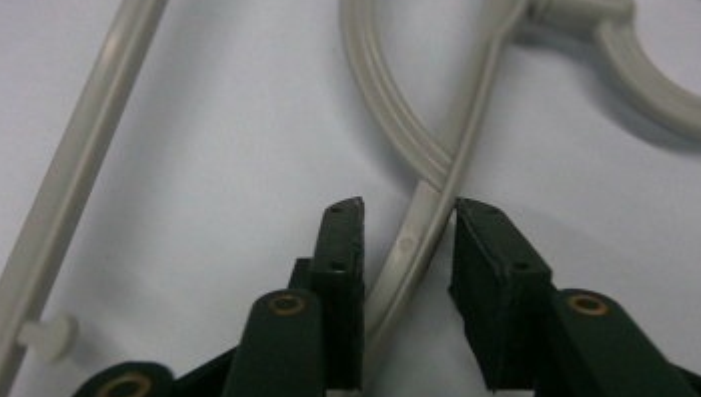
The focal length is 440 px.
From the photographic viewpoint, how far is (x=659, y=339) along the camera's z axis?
100 mm

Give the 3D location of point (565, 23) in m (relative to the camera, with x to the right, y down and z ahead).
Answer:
(0.063, -0.051, 0.125)

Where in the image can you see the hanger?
[427, 183]

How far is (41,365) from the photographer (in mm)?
101

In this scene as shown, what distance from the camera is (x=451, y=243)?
9.8 centimetres

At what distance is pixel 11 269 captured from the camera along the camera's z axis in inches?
3.79

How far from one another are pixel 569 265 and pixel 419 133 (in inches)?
2.07

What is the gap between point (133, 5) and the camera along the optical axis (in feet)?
0.389

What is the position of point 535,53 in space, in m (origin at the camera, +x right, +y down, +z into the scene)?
(0.056, -0.043, 0.128)

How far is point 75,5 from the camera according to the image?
149mm

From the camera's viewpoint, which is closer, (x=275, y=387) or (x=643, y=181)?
(x=275, y=387)

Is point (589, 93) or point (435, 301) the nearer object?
point (435, 301)

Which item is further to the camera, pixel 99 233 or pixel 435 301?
pixel 99 233

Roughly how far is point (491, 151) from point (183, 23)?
0.345 ft

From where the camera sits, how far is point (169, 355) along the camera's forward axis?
11.0 cm

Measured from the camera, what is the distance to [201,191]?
0.405 ft

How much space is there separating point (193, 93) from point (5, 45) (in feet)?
0.221

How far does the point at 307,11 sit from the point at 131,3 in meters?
0.050
